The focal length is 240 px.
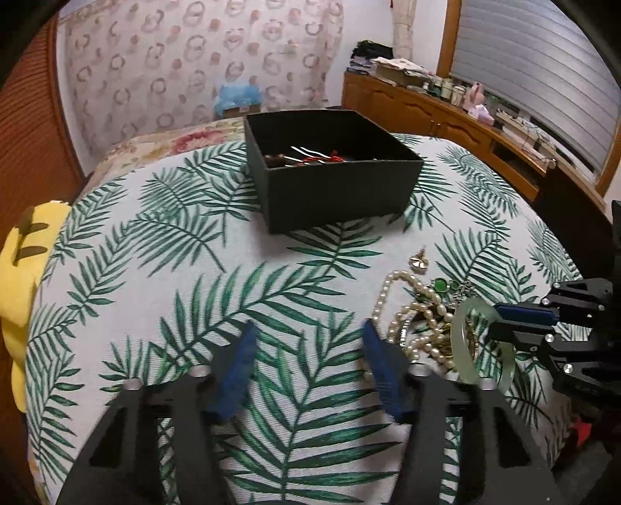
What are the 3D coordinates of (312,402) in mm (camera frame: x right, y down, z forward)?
(1, 71, 108)

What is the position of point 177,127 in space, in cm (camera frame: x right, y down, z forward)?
(-109.6, -112.7, 150.7)

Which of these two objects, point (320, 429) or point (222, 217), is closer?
point (320, 429)

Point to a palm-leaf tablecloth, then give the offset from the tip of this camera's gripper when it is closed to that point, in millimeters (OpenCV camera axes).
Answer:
(163, 272), offset (-105, -29, 18)

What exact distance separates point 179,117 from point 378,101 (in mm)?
1594

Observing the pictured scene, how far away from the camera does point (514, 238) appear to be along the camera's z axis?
0.21 meters

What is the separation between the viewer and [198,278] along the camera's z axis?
0.15m

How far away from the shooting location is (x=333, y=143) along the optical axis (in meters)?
0.25

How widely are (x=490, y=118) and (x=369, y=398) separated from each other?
5.256ft

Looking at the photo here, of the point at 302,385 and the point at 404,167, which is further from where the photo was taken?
the point at 404,167

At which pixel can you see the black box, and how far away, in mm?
[334, 167], 144 mm

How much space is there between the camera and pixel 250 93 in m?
1.52

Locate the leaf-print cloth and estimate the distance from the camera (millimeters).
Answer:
(163, 241), 167 millimeters

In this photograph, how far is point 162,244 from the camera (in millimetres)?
164

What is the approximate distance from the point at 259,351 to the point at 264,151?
0.20 meters

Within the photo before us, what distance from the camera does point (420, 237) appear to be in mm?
189

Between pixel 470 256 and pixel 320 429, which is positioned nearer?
pixel 320 429

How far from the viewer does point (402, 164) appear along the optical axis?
0.16m

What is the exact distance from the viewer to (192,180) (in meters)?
0.22

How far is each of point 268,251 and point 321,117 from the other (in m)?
0.17
